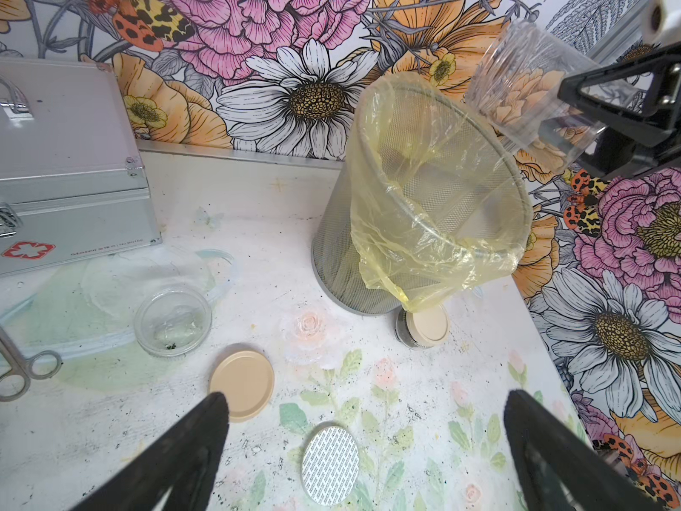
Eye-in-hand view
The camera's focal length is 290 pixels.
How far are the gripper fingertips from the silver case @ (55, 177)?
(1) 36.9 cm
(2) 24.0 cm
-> 1
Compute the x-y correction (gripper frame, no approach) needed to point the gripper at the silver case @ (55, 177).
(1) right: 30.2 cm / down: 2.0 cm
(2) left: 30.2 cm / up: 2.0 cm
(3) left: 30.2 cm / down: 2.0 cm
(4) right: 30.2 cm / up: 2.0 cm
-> 2
